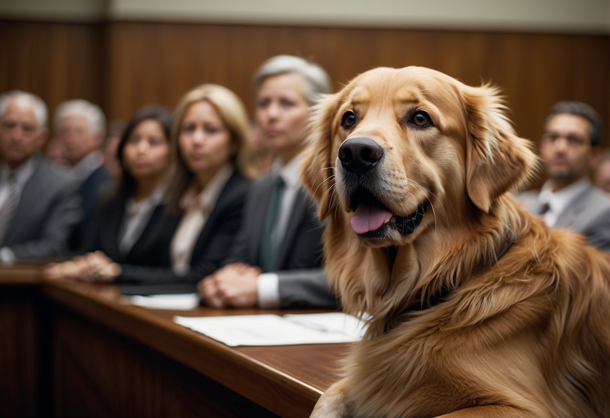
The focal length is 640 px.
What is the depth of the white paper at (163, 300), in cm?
235.7
